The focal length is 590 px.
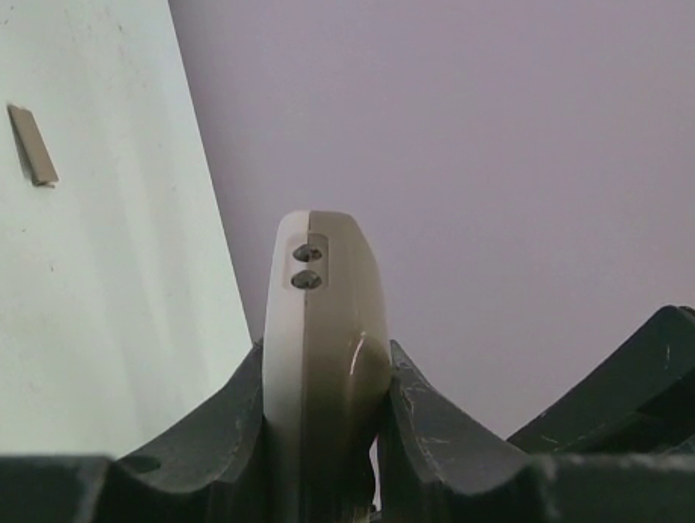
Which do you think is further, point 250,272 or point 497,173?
point 250,272

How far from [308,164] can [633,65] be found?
44.3 centimetres

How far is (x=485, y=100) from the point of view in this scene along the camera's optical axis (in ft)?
2.594

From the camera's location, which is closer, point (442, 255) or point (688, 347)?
point (688, 347)

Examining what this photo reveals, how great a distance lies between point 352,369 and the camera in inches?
3.59

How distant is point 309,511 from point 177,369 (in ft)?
1.617

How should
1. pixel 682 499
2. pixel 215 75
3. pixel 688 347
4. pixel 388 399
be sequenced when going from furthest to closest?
pixel 215 75 > pixel 688 347 > pixel 388 399 > pixel 682 499

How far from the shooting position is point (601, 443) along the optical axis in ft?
0.573

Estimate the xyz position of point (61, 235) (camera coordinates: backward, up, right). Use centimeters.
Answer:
(-42.9, 1.9, -21.0)

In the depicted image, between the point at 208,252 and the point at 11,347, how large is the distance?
36.5 centimetres

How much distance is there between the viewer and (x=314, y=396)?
9.0cm

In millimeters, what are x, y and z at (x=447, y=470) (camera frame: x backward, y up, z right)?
(-73, -26, 12)

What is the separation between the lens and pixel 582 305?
0.780 meters

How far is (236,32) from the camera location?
2.758 feet

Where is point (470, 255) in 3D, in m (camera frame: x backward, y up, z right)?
(-0.801, 0.008, 0.165)

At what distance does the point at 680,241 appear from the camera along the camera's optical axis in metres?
0.756

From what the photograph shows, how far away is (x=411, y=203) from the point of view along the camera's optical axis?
0.811 meters

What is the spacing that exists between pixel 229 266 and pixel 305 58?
310 millimetres

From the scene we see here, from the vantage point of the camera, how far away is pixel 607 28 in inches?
30.10

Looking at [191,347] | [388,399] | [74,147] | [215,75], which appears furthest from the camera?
[215,75]

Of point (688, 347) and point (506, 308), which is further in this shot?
point (506, 308)

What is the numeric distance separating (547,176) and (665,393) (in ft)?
2.125

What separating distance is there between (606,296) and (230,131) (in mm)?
560
